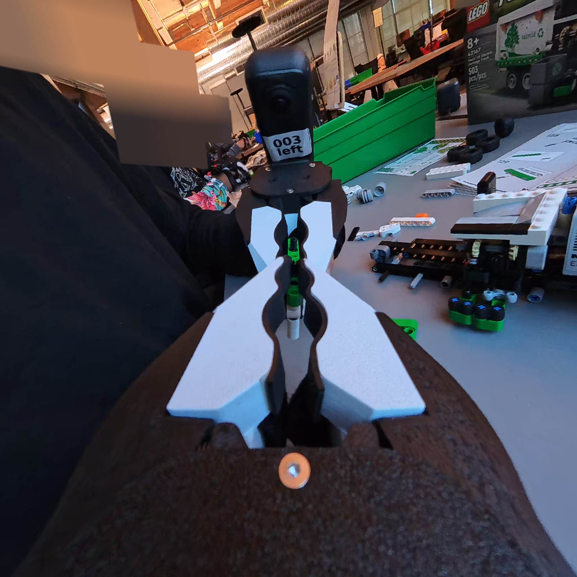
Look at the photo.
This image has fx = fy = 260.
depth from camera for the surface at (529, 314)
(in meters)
0.168 m
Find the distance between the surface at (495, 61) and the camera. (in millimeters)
416 mm
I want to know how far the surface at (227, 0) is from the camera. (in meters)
4.847 m
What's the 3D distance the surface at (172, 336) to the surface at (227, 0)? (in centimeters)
705.2 cm
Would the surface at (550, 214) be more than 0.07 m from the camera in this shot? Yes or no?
yes
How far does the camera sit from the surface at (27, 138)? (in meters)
0.215 m
